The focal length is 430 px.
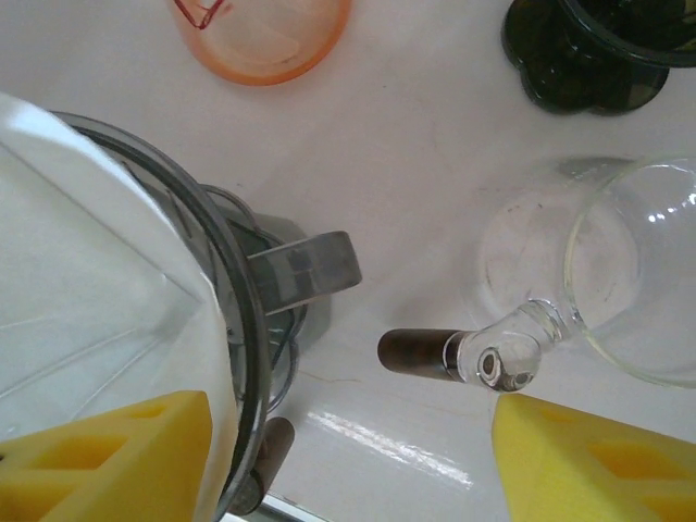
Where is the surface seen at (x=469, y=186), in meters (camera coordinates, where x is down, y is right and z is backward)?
(-0.043, 0.072, -0.248)

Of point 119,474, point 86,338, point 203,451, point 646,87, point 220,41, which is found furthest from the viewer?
point 220,41

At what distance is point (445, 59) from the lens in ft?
0.82

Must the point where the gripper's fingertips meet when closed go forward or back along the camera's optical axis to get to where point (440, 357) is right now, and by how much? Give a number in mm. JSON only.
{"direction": "forward", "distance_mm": 71}

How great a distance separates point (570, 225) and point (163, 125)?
0.824 feet

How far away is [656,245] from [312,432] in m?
0.23

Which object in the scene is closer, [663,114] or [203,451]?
[203,451]

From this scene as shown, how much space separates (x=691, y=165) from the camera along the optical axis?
0.776ft

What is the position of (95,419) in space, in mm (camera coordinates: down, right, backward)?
(29, -45, -76)

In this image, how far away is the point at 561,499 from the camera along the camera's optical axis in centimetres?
6.6

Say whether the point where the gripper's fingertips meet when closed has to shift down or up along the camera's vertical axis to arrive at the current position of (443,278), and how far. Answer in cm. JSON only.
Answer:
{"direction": "up", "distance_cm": 2.3}

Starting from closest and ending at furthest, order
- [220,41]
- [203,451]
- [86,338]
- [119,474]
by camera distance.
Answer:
[119,474], [203,451], [86,338], [220,41]

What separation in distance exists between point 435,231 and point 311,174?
0.265 feet

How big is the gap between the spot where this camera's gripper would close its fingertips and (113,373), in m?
0.08

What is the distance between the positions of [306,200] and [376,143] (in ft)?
0.18

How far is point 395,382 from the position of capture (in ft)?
0.83

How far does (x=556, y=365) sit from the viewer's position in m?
0.24

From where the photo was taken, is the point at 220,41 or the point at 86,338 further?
the point at 220,41

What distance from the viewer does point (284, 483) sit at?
0.26m

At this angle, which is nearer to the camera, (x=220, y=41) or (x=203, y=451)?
(x=203, y=451)

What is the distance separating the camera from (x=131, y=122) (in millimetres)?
267

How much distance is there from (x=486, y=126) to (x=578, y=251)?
0.09 metres

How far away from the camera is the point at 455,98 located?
248 mm

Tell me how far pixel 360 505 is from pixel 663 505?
0.758ft

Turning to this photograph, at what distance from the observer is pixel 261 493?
169mm

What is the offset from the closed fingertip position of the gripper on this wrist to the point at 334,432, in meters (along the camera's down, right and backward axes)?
(0.069, -0.008, -0.163)

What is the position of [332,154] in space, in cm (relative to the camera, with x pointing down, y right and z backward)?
(-6.3, -0.8, -25.5)
